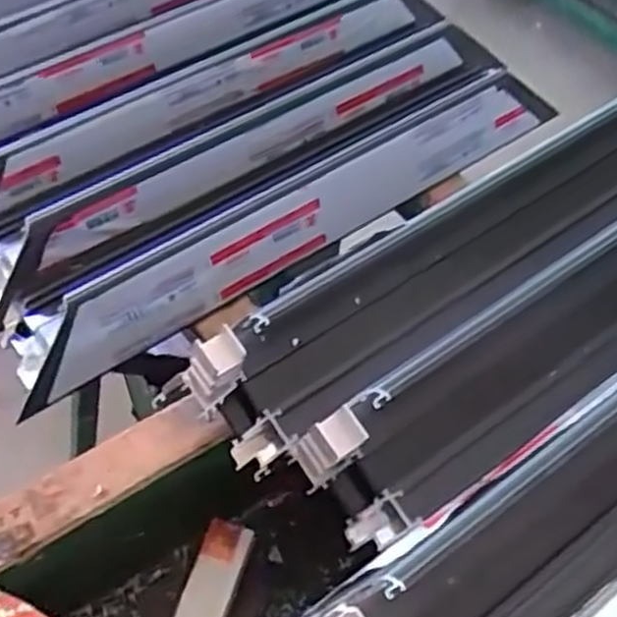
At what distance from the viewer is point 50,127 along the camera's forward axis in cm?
65.3

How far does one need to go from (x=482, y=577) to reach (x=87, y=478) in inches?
9.75

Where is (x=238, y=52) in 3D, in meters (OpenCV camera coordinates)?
(-0.065, -0.235, 0.713)

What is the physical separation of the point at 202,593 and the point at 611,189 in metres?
0.414

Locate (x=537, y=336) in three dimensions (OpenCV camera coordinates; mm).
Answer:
(147, 18, 502)

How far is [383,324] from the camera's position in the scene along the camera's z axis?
0.508 m

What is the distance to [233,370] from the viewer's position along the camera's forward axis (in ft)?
1.545

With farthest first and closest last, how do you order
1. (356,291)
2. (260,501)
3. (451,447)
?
(260,501) → (356,291) → (451,447)

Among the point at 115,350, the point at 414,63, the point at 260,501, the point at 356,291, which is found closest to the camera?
the point at 356,291

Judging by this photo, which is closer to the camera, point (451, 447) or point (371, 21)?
point (451, 447)

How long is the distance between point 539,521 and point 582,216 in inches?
9.49

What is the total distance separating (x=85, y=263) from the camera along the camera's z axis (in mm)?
613

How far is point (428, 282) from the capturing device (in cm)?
53.0

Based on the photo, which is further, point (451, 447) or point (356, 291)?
point (356, 291)

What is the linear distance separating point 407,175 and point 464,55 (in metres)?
0.149

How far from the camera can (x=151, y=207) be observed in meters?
0.638

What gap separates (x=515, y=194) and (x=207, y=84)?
295 millimetres

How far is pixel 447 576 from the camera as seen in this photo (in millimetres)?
407

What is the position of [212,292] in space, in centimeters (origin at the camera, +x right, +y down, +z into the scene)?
(-7.5, -1.3, 61.1)

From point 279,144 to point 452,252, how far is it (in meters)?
0.211

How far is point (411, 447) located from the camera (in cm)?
45.8

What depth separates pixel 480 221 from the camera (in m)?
0.555

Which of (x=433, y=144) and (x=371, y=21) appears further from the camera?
(x=371, y=21)
